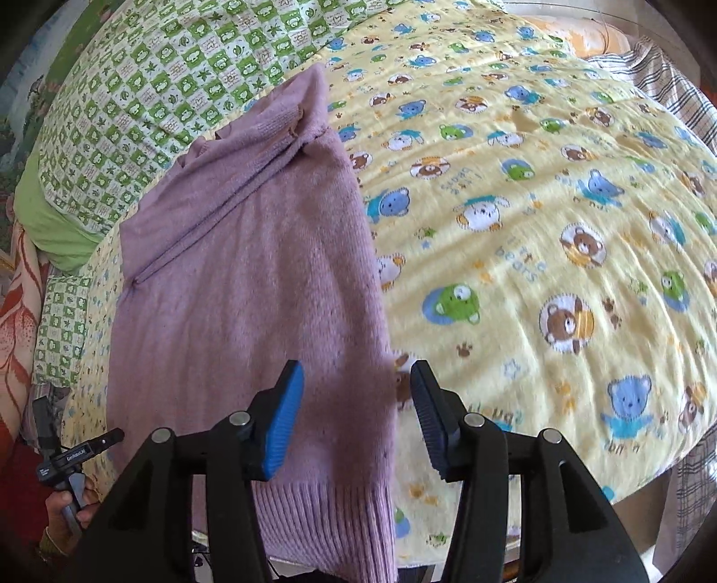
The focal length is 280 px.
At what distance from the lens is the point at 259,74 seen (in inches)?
14.90

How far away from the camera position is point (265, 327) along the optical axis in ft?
0.600

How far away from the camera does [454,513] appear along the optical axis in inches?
3.72

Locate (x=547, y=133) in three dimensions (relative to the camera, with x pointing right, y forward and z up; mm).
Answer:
(158, 156, 134)

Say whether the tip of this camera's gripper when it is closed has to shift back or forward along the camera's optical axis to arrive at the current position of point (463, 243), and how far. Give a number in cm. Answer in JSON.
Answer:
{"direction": "forward", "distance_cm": 2.0}

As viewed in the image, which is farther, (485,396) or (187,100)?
(187,100)

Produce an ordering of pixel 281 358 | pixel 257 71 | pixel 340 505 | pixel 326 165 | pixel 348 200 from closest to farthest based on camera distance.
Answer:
1. pixel 340 505
2. pixel 281 358
3. pixel 348 200
4. pixel 326 165
5. pixel 257 71

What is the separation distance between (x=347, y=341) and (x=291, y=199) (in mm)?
163

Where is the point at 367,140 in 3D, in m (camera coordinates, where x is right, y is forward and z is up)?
(0.011, 0.241, 0.154)

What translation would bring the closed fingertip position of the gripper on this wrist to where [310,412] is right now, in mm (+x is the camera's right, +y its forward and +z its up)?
(-25, 6, -24)

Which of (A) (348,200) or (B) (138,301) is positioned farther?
(B) (138,301)

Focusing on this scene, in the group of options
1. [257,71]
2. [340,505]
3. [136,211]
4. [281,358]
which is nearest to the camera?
[340,505]

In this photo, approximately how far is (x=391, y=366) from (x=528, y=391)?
0.068 meters

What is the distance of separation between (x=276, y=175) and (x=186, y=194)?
0.605ft

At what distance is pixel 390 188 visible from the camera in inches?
7.78

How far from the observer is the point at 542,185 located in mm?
139

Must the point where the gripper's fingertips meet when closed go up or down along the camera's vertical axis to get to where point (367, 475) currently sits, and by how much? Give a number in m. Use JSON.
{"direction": "down", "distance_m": 0.048}

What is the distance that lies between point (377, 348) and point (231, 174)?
317mm

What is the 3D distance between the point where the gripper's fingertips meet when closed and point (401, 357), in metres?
0.024

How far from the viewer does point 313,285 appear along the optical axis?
0.547 ft

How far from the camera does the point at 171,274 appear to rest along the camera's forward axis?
0.326 metres

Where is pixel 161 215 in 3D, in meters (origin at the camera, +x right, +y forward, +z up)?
(-0.332, 0.371, 0.139)

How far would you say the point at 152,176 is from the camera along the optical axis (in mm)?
477

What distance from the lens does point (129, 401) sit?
0.870 feet

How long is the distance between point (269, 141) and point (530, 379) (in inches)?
13.79

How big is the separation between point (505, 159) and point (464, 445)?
189mm
